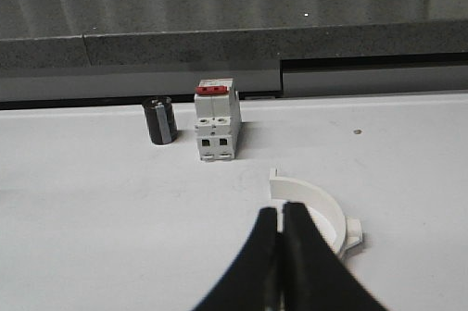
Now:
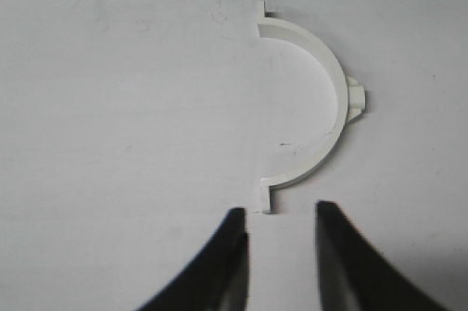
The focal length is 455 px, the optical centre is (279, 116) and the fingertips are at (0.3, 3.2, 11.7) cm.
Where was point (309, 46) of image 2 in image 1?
[313, 198]
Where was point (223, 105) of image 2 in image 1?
[234, 241]
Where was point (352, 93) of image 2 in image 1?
[350, 223]
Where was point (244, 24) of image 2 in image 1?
[259, 191]
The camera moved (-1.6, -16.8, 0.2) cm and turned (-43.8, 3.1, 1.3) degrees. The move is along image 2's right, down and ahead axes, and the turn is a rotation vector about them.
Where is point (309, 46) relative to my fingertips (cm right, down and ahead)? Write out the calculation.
Same point in image 1: (313, 198)
Lens distortion: small
Without the rotation = (313, 198) rotated by (43.8, -3.1, -1.3) degrees = (288, -187)
Parallax in y = -187 - 46 = -233 px
Pixels from centre = -187 - 116 = -303 px
Depth = (focal length * move down - pixels from centre * move ahead) / parallax = (455 * (-16.8) - (-303) * 0.2) / (-233) = (-7644 - (-60.6)) / (-233) = -7583.4 / (-233) = 32.5 cm
Right of the camera = (x - centre x) * depth / focal length = (309 - 279) * 32.5 / 455 = 2.1 cm
Down from the camera = (y - centre y) * depth / focal length = (46 - 116) * 32.5 / 455 = -5.0 cm
Offset = (right, down, depth) - fingertips = (2.1, -5.0, 32.5) - (0.3, 3.2, 11.7) = (1.8, -8.2, 20.8) cm
Between the fingers? no
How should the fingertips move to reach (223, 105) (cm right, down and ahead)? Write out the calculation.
Same point in image 1: (234, 241)
Lens distortion: small
Without the rotation = (234, 241) rotated by (43.8, -3.1, -1.3) degrees = (201, -129)
Parallax in y = -129 - 105 = -234 px
Pixels from centre = -129 - 116 = -245 px
Depth = (focal length * move down - pixels from centre * move ahead) / parallax = (455 * (-16.8) - (-245) * 0.2) / (-234) = (-7644 - (-49)) / (-234) = -7595 / (-234) = 32.5 cm
Right of the camera = (x - centre x) * depth / focal length = (223 - 279) * 32.5 / 455 = -4.0 cm
Down from the camera = (y - centre y) * depth / focal length = (105 - 116) * 32.5 / 455 = -0.8 cm
Offset = (right, down, depth) - fingertips = (-4.0, -0.8, 32.5) - (0.3, 3.2, 11.7) = (-4.3, -4.0, 20.8) cm
Between the fingers? no
